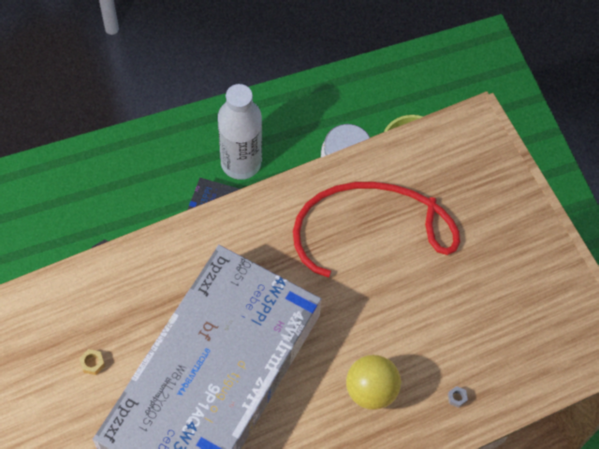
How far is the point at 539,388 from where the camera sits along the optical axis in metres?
0.911

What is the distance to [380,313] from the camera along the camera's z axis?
0.932 meters

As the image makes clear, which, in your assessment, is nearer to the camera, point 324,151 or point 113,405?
point 113,405

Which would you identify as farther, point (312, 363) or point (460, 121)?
point (460, 121)

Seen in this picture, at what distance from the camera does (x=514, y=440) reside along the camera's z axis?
3.777ft

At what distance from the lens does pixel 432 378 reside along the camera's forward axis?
2.991 ft

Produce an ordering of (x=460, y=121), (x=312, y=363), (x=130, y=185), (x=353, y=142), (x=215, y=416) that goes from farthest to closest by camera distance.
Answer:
1. (x=130, y=185)
2. (x=353, y=142)
3. (x=460, y=121)
4. (x=312, y=363)
5. (x=215, y=416)

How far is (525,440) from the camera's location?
115.2 cm

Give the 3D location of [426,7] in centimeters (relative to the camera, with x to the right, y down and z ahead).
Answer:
(27.1, -46.4, 259.9)

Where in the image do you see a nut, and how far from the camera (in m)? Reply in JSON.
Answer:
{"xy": [453, 400], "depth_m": 0.898}

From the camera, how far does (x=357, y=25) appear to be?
2.574m

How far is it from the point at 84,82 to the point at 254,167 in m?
1.057

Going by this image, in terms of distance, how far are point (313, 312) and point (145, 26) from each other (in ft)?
5.789

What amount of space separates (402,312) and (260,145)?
0.612 m

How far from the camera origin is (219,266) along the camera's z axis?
2.970 ft

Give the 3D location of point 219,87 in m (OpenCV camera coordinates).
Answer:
(-0.164, -0.281, 2.500)

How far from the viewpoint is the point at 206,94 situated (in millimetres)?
2491

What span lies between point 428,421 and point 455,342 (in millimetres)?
66
